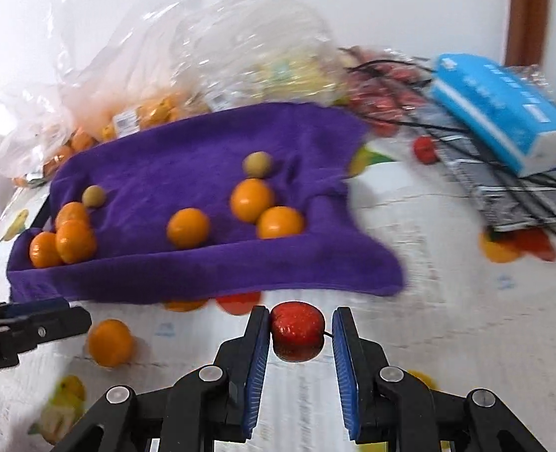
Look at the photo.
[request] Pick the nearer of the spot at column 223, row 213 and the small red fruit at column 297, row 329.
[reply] The small red fruit at column 297, row 329
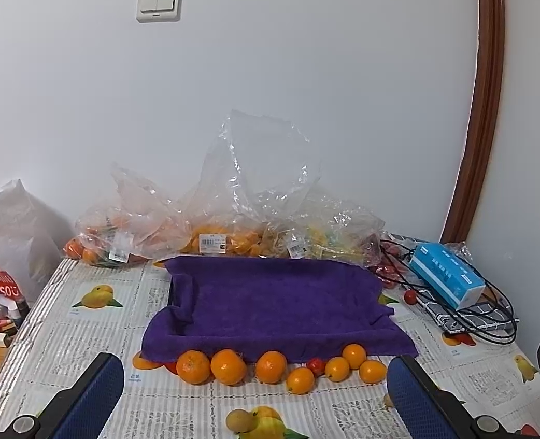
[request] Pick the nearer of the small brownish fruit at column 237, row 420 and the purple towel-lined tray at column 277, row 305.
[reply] The small brownish fruit
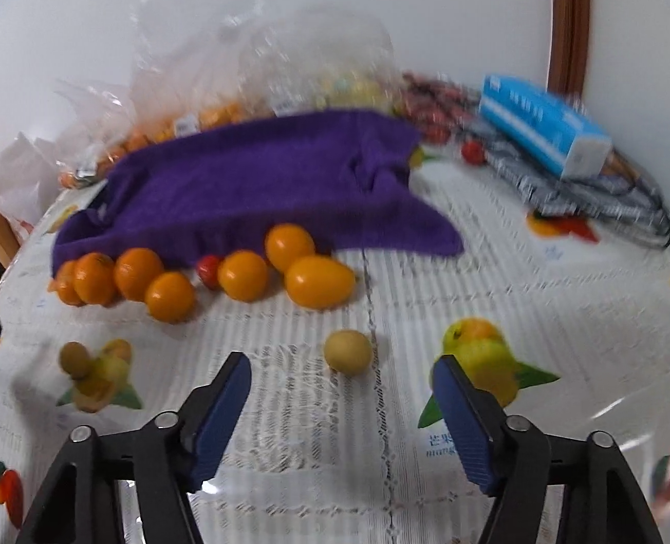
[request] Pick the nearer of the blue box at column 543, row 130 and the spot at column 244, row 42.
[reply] The blue box at column 543, row 130
